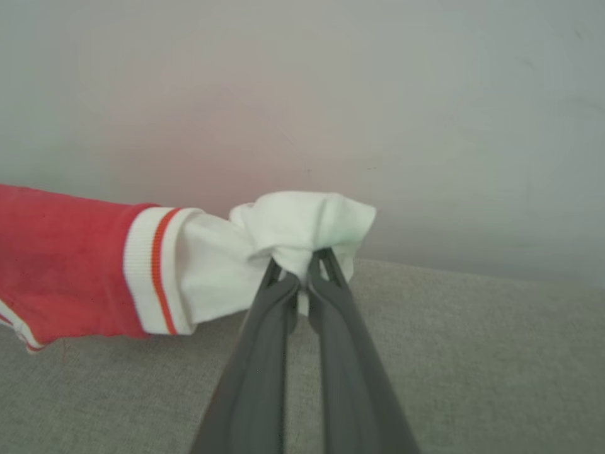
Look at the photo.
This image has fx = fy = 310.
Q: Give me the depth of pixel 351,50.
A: 256 mm.
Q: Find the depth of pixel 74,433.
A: 152 mm.
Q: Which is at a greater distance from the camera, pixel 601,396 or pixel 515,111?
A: Pixel 515,111.
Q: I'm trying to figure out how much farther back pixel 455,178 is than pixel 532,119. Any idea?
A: 58 mm.
